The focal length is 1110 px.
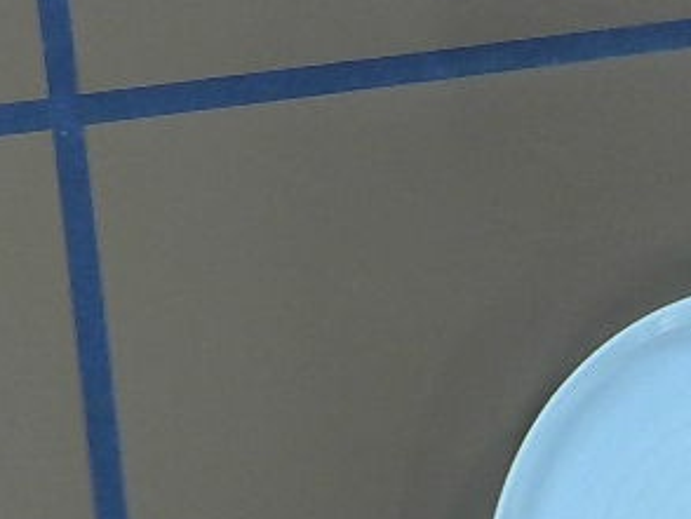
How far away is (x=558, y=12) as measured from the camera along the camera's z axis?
1.216ft

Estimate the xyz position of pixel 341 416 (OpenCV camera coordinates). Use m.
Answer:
(-0.001, 0.050, 0.355)

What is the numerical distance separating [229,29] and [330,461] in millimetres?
141

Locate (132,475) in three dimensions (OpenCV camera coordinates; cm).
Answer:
(-6.6, 6.7, 34.3)

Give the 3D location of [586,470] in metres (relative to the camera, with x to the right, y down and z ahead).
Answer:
(0.076, 0.067, 0.365)

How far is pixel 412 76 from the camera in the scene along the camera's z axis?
1.188ft

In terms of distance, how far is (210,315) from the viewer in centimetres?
34.8

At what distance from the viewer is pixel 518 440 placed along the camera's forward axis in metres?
0.36

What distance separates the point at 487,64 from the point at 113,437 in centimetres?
17.0

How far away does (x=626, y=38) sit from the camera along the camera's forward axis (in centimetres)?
37.4

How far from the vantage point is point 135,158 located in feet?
1.14

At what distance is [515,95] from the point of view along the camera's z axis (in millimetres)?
368

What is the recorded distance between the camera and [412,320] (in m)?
0.36

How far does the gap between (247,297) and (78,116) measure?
79mm

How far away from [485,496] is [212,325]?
0.10 meters

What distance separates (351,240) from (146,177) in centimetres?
6.8

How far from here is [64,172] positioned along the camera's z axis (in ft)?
1.12

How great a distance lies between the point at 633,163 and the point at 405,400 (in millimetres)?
108
